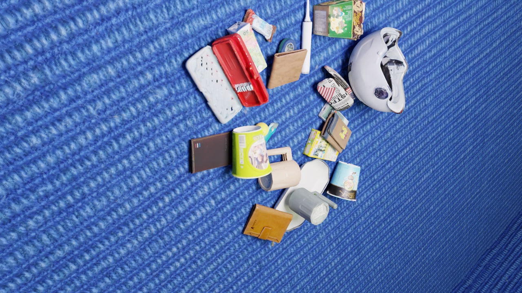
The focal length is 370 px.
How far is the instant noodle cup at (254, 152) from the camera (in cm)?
100.0
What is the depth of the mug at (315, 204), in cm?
118.4
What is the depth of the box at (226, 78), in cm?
91.3
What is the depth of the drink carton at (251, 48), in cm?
91.5
